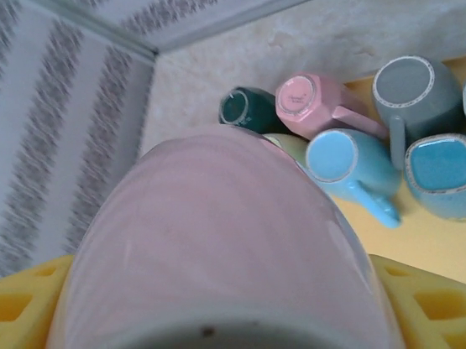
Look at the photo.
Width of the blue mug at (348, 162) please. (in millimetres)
73 mm
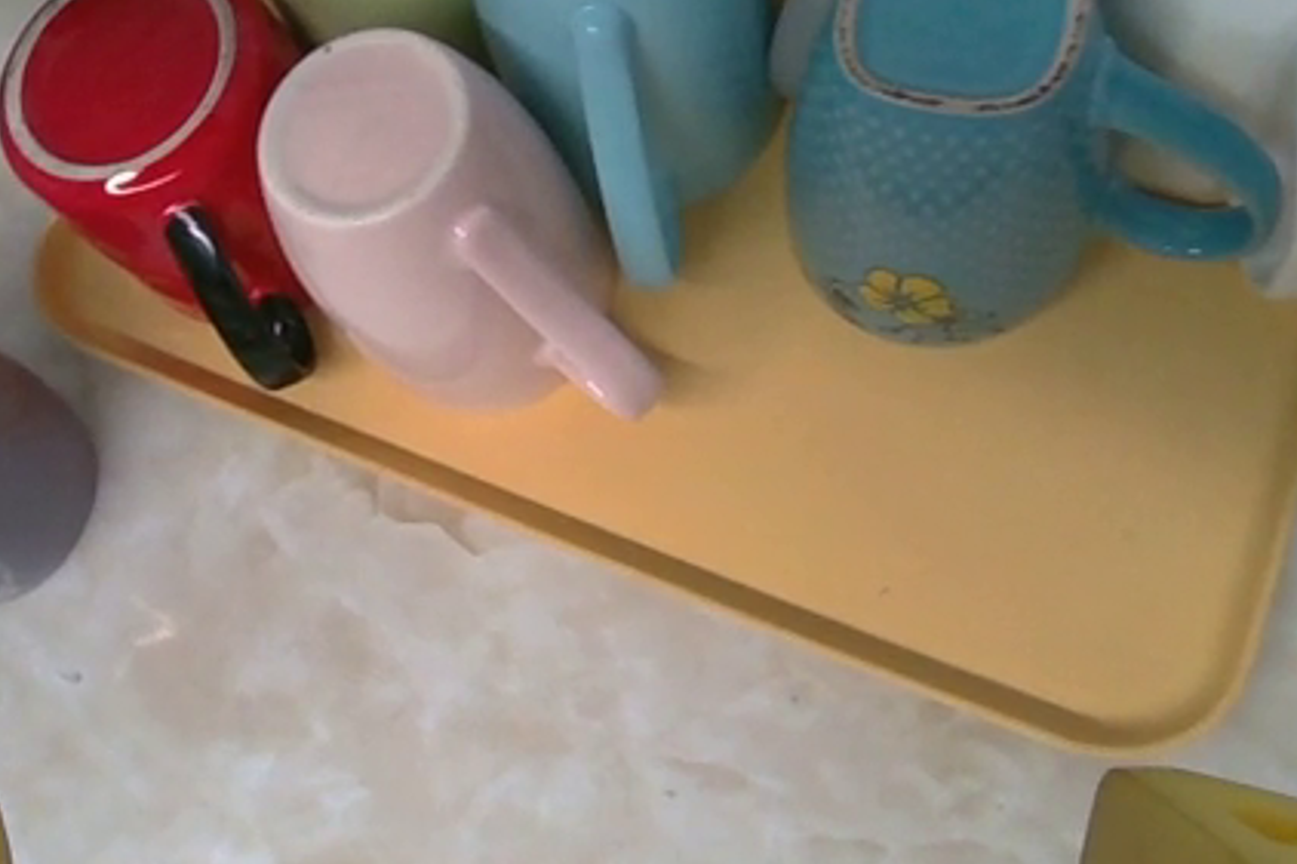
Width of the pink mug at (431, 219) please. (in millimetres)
69 mm
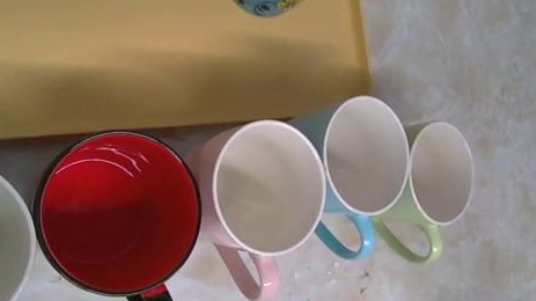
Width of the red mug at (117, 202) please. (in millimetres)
87 mm
